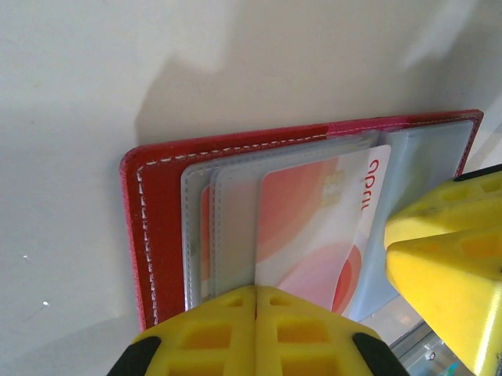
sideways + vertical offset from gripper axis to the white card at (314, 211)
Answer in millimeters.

Right 18 mm, up 24 mm.

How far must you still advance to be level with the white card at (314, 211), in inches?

About 0.6 in.

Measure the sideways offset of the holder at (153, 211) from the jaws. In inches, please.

Left 0.9 in.

